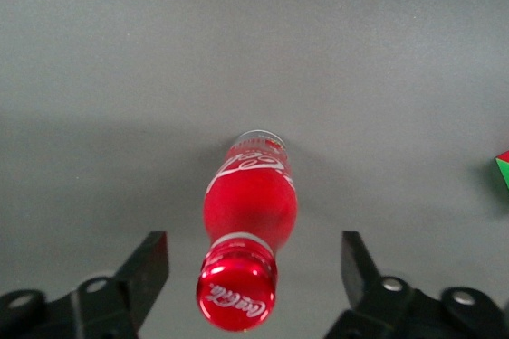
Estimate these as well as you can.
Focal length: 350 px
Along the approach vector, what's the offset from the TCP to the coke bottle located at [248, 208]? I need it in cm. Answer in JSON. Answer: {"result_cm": 0.6}
